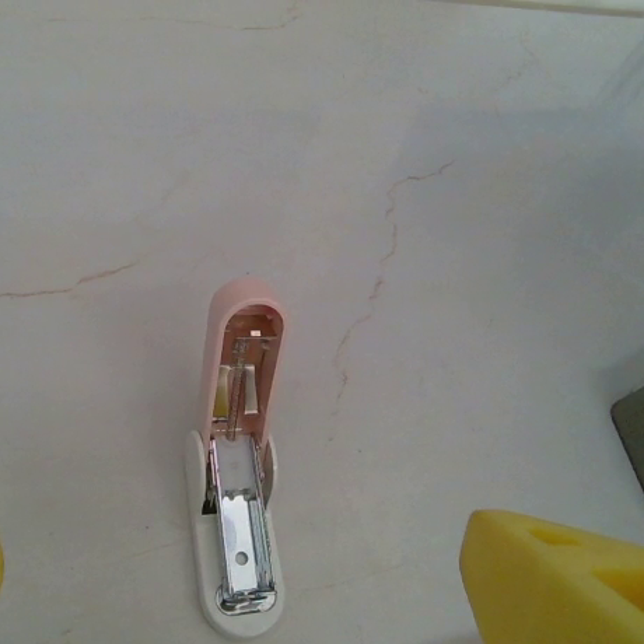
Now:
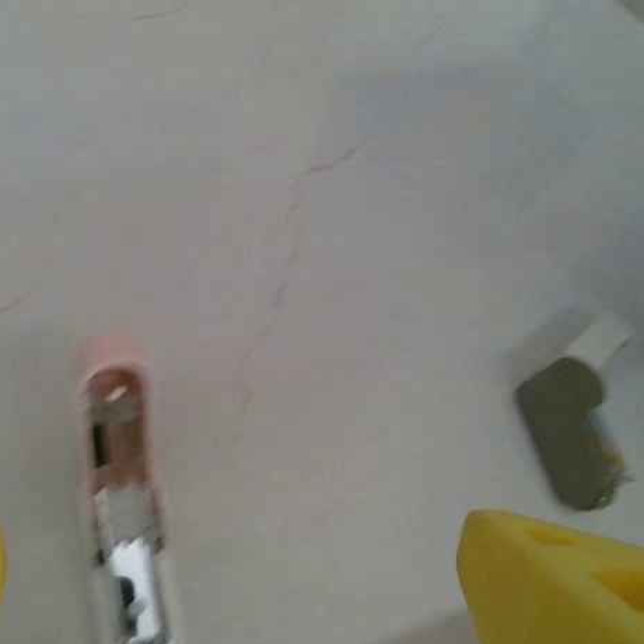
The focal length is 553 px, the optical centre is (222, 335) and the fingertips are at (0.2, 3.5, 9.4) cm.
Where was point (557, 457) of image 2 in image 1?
out of view
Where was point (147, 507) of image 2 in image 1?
[259, 461]
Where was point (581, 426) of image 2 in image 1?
out of view
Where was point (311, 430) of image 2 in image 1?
[406, 418]
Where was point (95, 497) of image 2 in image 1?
[210, 444]
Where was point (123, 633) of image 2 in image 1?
[228, 580]
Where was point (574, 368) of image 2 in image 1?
out of view
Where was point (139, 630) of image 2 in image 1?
[242, 581]
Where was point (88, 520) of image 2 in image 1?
[202, 466]
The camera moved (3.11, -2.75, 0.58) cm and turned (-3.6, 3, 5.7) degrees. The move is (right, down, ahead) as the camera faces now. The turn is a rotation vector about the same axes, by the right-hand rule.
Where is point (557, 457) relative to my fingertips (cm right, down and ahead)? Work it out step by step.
In image 1: out of view, so can't triangulate
Depth by eye ≈ 24.1 cm
Right of the camera ≈ 14.8 cm
Down from the camera ≈ 5.4 cm
From the fingertips = (right, down, depth) - fingertips = (14.8, 5.4, 24.1) - (0.2, 3.5, 9.4) = (14.6, 1.9, 14.7) cm
Would closing now pinch that exact spot? no
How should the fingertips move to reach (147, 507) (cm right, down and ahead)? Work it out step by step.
In image 1: (259, 461)
Lens distortion: small
Corrected for the turn = (259, 461) rotated by (3.6, -3, -5.7) degrees = (240, 422)
Disparity in x = 240 - 147 = 93 px
Pixels from centre = 240 - 222 = 18 px
Depth = (focal length * move right - pixels from centre * move ahead) / disparity = (553 * 3.11 - 18 * 0.58) / 93 = (1719.83 - 10.44) / 93 = 1709.39 / 93 = 18.4 cm
Right of the camera = (x - centre x) * depth / focal length = (147 - 222) * 18.4 / 553 = -2.5 cm
Down from the camera = (y - centre y) * depth / focal length = (507 - 335) * 18.4 / 553 = 5.7 cm
From the fingertips = (right, down, depth) - fingertips = (-2.5, 5.7, 18.4) - (0.2, 3.5, 9.4) = (-2.7, 2.2, 9.0) cm
Would closing now pinch that exact spot? no
